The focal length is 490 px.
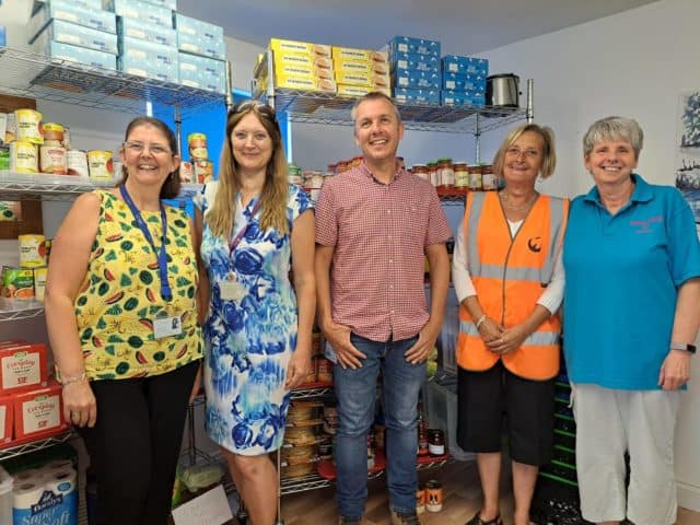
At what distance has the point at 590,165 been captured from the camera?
5.83 ft

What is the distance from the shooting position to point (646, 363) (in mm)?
1633

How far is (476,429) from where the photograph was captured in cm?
192

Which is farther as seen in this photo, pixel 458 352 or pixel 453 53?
pixel 453 53

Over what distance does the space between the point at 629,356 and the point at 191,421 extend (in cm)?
177

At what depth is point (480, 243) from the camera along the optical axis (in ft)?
6.24

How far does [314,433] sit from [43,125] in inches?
64.9

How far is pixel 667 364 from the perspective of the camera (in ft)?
5.27

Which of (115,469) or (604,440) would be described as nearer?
(115,469)

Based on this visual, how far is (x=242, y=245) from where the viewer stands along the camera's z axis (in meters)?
1.56

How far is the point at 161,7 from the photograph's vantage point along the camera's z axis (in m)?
1.83

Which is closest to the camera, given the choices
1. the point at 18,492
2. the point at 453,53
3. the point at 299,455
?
the point at 18,492

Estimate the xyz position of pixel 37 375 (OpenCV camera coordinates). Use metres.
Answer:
(-1.05, 0.38, 1.65)

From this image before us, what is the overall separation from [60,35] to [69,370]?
3.63 feet

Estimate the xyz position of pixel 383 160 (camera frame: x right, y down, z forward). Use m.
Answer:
(0.12, -0.38, 1.80)

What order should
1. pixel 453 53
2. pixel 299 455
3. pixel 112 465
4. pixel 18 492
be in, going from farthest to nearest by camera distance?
pixel 453 53 → pixel 299 455 → pixel 18 492 → pixel 112 465

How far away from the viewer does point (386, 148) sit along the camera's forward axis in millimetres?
1750

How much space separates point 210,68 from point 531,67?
6.27ft

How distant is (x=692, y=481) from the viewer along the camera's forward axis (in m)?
2.30

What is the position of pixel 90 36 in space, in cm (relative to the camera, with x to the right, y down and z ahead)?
(-89, -77, 167)

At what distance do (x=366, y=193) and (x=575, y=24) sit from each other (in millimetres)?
1790

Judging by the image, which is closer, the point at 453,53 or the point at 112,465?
the point at 112,465

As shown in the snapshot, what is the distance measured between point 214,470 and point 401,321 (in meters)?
1.06
